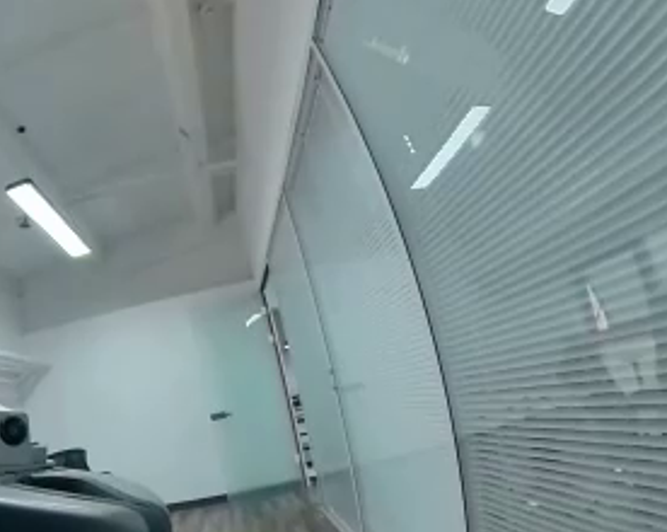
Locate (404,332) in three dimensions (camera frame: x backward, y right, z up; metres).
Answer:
(-1.381, 0.265, -0.233)

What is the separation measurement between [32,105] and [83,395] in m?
3.351

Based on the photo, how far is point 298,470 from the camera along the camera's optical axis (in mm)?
3880

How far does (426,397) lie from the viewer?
1.260 m

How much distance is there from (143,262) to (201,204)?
3.608 ft

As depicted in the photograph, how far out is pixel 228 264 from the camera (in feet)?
15.314

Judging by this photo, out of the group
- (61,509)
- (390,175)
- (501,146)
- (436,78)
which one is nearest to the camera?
(61,509)

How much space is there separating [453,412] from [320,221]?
1267mm

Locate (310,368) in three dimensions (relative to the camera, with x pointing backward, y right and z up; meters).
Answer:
(-2.703, -0.150, -0.756)

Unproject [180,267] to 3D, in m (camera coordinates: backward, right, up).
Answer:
(-4.505, -1.938, 0.052)

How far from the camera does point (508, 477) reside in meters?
0.869

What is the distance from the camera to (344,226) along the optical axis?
5.882 ft

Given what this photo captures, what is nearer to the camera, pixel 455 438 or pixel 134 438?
pixel 455 438

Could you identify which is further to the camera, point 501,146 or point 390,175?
point 390,175

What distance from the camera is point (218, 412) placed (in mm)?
3944

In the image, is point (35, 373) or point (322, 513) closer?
point (322, 513)

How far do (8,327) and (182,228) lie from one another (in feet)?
8.973

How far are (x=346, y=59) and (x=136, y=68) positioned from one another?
225.2 centimetres

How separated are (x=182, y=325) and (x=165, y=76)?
278.2 cm

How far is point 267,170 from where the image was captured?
2.872 m

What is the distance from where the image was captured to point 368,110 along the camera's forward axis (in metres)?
1.380

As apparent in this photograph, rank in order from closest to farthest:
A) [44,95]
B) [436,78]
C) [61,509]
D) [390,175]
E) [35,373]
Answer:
1. [61,509]
2. [436,78]
3. [390,175]
4. [44,95]
5. [35,373]

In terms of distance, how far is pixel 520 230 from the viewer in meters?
0.847
